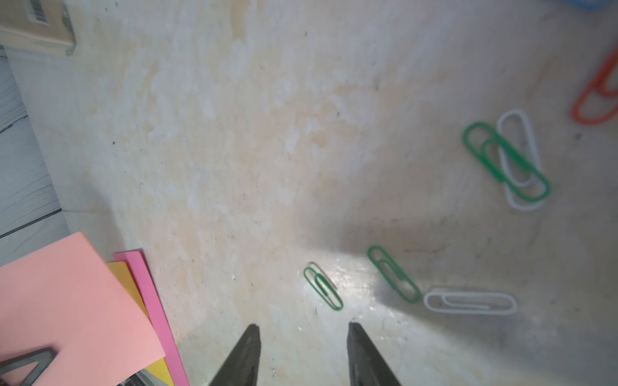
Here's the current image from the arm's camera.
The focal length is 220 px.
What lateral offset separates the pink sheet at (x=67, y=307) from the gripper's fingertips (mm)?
Left: 308 mm.
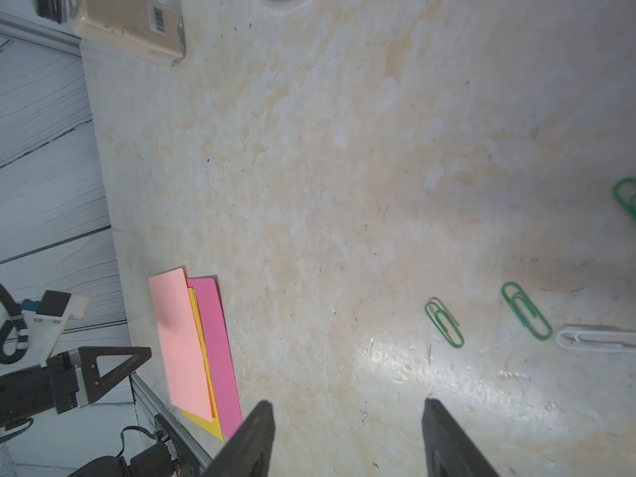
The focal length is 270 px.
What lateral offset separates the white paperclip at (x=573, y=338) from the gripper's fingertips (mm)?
Right: 95 mm.
